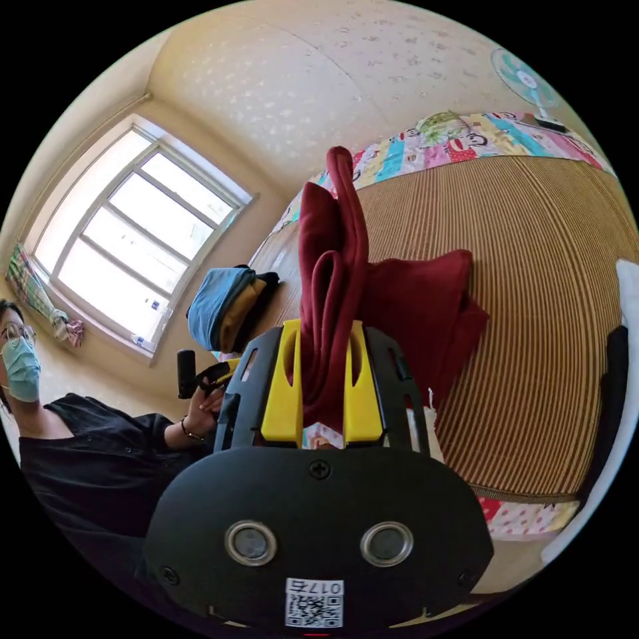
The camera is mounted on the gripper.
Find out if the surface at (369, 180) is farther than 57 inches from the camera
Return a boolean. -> False
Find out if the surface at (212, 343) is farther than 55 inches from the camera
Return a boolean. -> False
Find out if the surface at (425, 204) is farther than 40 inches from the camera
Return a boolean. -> False
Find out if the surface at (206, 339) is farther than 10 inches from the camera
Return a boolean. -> True
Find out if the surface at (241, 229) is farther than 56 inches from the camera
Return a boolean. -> True
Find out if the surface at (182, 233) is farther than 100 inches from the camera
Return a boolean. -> False
